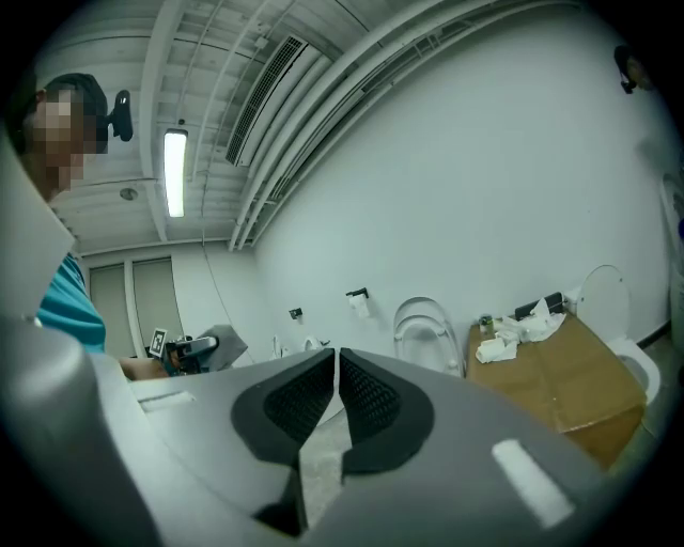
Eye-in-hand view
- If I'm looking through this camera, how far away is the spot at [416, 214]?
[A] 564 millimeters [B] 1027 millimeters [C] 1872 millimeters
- [B]
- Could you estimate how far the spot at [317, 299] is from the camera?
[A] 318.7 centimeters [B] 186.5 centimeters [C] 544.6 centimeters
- [B]
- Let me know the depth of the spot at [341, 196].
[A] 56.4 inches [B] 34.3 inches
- [A]
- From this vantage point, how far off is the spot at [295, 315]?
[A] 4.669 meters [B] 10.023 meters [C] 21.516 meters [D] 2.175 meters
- [D]
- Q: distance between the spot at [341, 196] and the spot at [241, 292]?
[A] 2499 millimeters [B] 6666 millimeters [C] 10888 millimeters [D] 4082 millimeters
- [A]
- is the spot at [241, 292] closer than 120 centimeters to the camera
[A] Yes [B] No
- [B]
